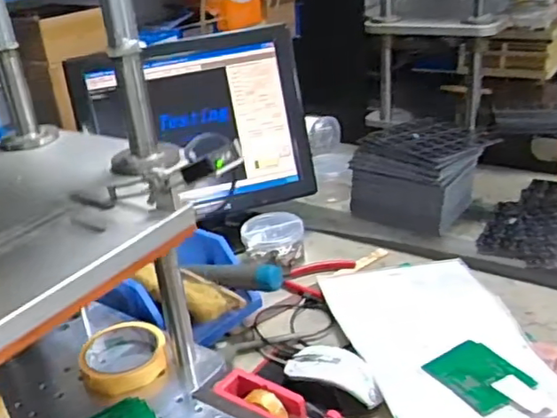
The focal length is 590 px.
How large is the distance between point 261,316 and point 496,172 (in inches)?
21.77

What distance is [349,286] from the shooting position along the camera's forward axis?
0.84 m

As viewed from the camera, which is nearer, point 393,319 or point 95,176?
point 95,176

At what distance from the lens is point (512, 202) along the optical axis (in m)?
1.04

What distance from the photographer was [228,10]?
8.005 ft

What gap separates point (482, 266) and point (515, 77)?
1.849 feet

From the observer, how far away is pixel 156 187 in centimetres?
42.0

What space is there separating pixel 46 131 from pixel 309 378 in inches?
15.48

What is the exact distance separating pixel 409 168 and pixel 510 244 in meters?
0.19

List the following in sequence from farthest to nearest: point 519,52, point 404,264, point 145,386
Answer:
point 519,52 → point 404,264 → point 145,386

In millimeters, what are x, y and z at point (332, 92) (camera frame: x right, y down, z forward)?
(119, -260, 1348)

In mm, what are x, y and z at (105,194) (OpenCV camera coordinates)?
(-135, -11, 458)

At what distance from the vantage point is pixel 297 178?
0.97 metres

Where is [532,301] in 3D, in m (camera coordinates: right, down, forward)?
(0.333, 0.122, 0.803)

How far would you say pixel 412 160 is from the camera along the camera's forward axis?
94.8 cm

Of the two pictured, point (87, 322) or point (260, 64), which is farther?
point (260, 64)

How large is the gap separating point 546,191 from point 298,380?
0.64 meters

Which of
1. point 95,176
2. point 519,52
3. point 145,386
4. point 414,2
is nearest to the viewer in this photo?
point 95,176

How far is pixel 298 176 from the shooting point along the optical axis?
3.172 ft

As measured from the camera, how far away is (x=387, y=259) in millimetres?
910

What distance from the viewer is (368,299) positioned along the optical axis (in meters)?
0.81

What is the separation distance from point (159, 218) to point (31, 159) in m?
0.22

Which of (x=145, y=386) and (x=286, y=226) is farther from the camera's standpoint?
(x=286, y=226)
